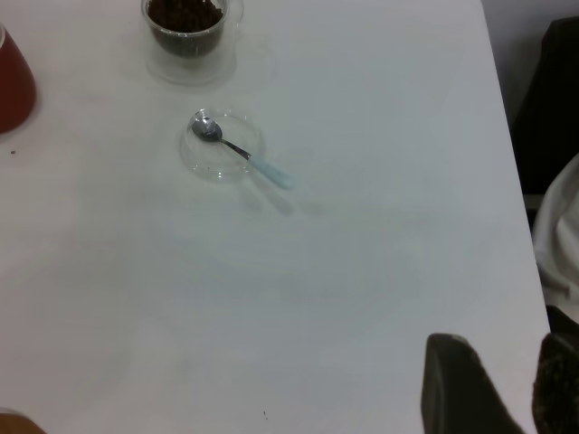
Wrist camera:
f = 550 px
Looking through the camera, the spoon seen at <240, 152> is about 56.9 cm away.
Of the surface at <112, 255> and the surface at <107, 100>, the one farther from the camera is the surface at <107, 100>.
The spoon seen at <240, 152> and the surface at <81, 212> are 16.5 cm apart.
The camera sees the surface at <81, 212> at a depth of 52.1 cm.
